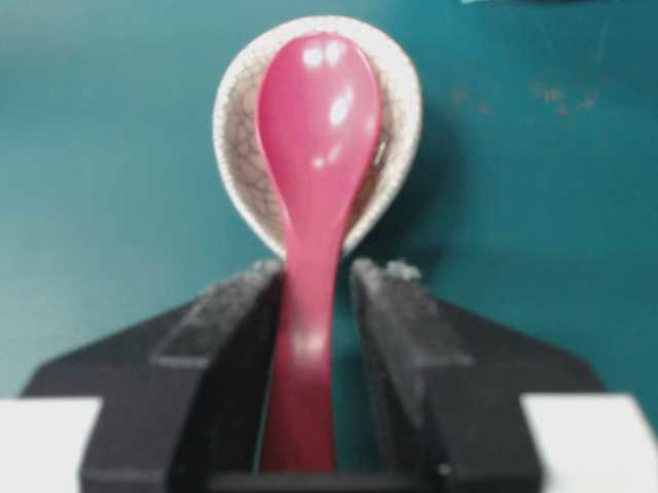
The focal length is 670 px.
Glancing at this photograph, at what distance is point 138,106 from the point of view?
0.25 metres

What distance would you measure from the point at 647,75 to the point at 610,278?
0.09m

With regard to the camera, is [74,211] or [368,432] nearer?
[368,432]

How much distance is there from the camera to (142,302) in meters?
0.21

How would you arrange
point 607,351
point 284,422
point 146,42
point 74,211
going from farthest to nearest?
1. point 146,42
2. point 74,211
3. point 607,351
4. point 284,422

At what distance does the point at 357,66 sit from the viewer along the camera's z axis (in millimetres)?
213

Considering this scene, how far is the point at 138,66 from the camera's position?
260 millimetres

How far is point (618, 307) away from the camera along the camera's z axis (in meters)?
0.20

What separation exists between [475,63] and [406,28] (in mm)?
31

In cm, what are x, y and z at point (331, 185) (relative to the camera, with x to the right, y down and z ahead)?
(0.2, -2.1, 19.9)

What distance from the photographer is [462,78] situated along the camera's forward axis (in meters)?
0.24

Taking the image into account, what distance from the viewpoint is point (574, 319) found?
197mm

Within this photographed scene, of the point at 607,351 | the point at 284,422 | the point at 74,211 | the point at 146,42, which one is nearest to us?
the point at 284,422

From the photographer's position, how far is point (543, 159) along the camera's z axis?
22.5 cm

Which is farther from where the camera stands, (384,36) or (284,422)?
(384,36)

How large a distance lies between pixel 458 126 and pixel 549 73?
1.64 inches

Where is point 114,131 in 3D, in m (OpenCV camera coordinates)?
(-0.077, -0.046, 0.244)

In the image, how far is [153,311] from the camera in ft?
0.68

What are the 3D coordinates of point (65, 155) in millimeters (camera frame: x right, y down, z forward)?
(-93, -36, 240)

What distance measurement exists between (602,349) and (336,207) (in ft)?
0.28

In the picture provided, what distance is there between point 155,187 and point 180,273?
0.119 ft

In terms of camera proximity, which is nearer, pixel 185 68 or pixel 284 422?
pixel 284 422

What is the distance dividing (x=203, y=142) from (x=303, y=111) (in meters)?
0.04
